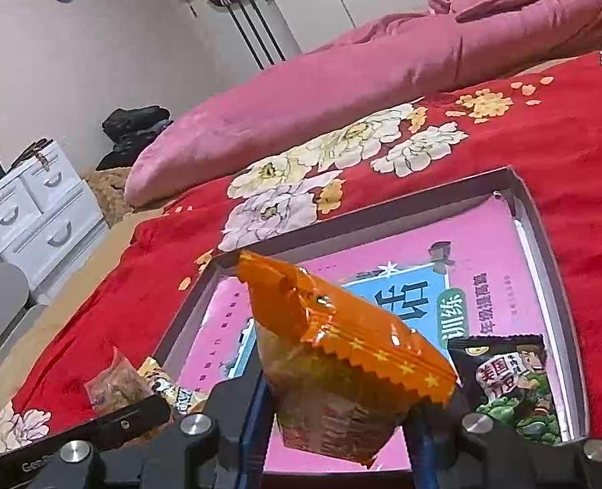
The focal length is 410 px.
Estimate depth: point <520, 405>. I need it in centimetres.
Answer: 14.6 cm.
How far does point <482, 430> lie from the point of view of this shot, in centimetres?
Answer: 7.1 cm.
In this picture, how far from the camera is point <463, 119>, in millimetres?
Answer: 427 mm.
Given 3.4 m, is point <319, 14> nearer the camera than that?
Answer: Yes.
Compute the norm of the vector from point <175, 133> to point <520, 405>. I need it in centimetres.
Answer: 86.8 cm.
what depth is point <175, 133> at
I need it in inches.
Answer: 34.0 in.
